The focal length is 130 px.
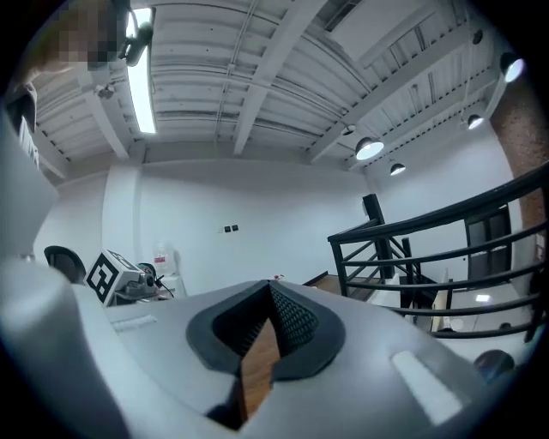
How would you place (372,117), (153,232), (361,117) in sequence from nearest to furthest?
(153,232) < (361,117) < (372,117)

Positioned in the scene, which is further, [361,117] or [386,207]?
[386,207]

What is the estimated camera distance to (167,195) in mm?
1633

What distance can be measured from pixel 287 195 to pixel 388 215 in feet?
14.867

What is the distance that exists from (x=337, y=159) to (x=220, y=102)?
378.0 centimetres

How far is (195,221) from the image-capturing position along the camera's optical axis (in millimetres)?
1746

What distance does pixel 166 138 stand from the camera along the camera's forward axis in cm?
161.6

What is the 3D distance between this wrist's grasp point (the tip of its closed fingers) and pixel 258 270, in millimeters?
2037

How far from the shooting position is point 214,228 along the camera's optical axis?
1847 millimetres

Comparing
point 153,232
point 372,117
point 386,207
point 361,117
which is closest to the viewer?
point 153,232

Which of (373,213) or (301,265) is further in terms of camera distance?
(301,265)

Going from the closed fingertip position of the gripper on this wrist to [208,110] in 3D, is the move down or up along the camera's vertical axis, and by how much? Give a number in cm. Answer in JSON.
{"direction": "up", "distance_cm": 160.7}

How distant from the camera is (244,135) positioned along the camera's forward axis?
5.945 ft

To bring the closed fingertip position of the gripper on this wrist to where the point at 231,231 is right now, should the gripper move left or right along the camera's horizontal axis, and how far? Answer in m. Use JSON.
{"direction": "left", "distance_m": 0.620}

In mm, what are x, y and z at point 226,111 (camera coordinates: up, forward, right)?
(1591, 1562, -670)

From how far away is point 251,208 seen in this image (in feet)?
7.156

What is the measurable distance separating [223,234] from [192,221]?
0.496 metres

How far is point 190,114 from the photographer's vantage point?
1384mm

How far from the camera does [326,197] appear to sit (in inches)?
120.67

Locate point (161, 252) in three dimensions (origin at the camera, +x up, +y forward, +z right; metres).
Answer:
(-0.427, 1.275, -1.340)

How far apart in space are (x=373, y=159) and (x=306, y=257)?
15.617 ft

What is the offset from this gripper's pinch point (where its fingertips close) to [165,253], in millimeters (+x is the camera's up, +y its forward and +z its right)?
(-390, 1204, -1295)

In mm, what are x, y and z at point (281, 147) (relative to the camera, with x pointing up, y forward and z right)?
(1615, 2795, 231)

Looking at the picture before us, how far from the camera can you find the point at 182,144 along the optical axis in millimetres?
1849

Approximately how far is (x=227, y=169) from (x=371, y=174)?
5513mm

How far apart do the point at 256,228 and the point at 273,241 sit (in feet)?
1.181

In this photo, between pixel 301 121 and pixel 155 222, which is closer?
pixel 155 222
